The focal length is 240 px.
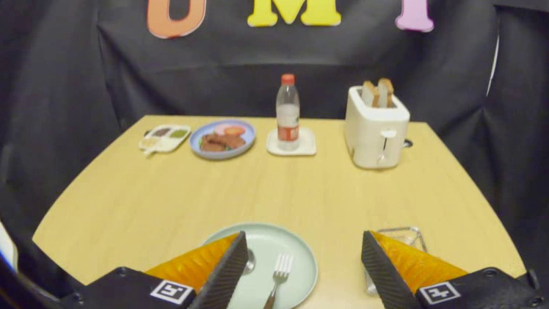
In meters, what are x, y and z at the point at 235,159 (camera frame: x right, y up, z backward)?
(-0.108, -0.017, -0.646)

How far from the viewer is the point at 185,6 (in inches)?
27.82

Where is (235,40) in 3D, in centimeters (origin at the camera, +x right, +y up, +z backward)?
(-16.3, 48.3, -78.2)

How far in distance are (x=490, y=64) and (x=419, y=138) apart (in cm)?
53.9

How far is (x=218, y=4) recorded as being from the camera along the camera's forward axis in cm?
70.2

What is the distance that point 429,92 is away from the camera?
0.781m

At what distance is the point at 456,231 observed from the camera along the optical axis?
34.0 centimetres

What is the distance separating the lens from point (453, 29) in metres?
0.590

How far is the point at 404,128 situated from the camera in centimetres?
48.1

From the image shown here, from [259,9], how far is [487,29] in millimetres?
943

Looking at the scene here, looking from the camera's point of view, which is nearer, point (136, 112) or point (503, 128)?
point (503, 128)

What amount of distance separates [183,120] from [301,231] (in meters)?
0.704

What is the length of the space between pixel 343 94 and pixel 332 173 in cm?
45.0

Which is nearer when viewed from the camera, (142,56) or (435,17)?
(435,17)

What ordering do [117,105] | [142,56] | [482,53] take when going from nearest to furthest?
[482,53] → [142,56] → [117,105]

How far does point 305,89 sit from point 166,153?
0.566 m

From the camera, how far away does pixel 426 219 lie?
15.41 inches

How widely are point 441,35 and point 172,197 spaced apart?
43.02 inches

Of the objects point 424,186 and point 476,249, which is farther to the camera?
point 424,186

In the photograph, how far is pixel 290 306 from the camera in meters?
0.271

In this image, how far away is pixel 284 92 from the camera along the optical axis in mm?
562

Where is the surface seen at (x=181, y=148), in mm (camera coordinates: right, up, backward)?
(-295, 15, -708)

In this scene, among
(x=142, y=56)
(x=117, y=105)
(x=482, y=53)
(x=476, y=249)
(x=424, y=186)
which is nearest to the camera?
(x=476, y=249)
